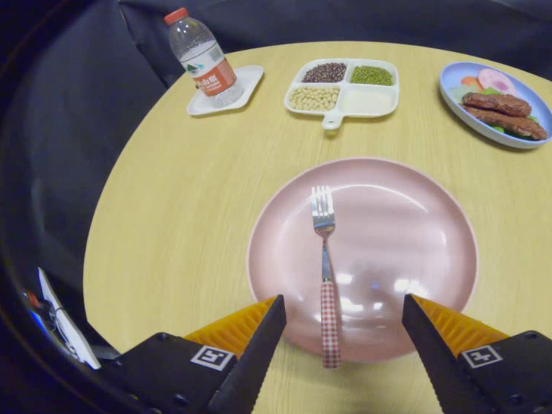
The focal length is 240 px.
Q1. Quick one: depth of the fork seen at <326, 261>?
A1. About 20.4 centimetres.

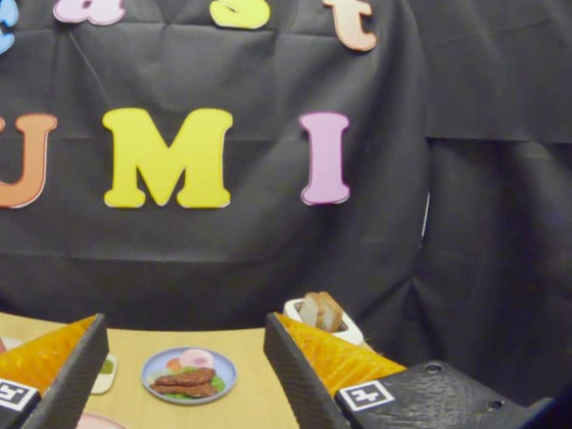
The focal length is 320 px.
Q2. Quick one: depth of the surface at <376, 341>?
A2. About 110.7 centimetres.

